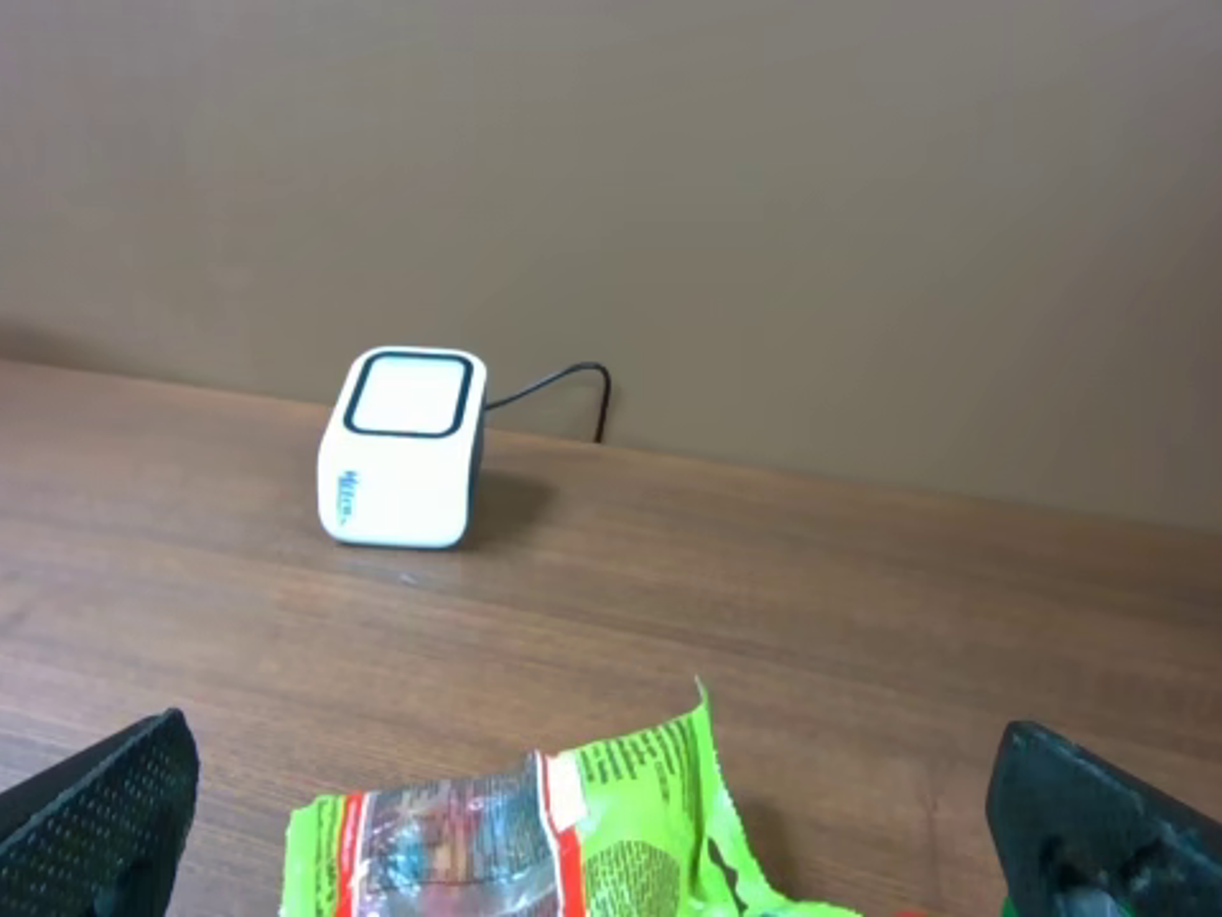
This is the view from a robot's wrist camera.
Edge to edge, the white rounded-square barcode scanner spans 93 mm.
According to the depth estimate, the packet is 264 mm from the camera.
